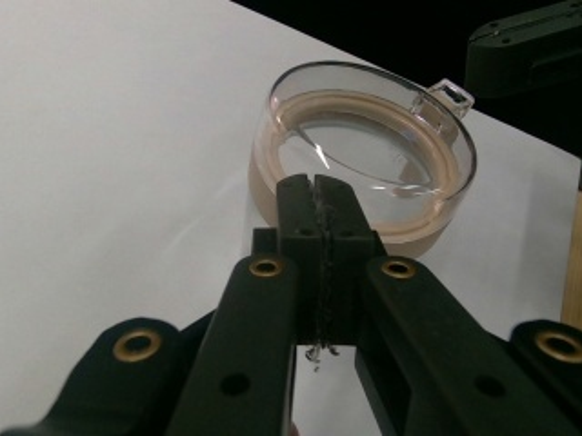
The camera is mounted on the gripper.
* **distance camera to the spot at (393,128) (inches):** 7
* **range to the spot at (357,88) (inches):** 7
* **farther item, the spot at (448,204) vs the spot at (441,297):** spot at (448,204)
